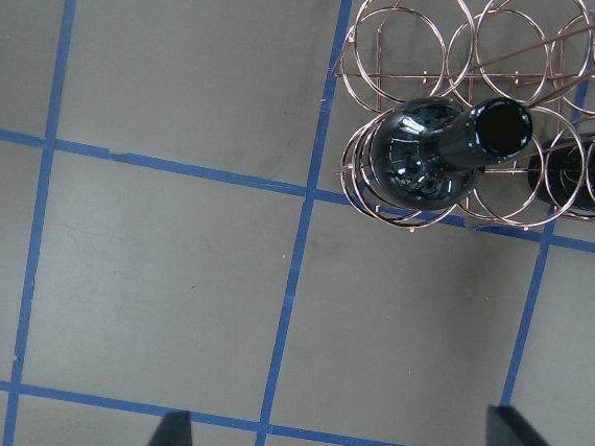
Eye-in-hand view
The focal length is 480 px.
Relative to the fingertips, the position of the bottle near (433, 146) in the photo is higher.
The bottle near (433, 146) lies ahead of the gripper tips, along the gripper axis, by 115 millimetres.
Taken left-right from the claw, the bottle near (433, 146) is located 61 millimetres to the right.
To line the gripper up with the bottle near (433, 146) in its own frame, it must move 100 millimetres up.
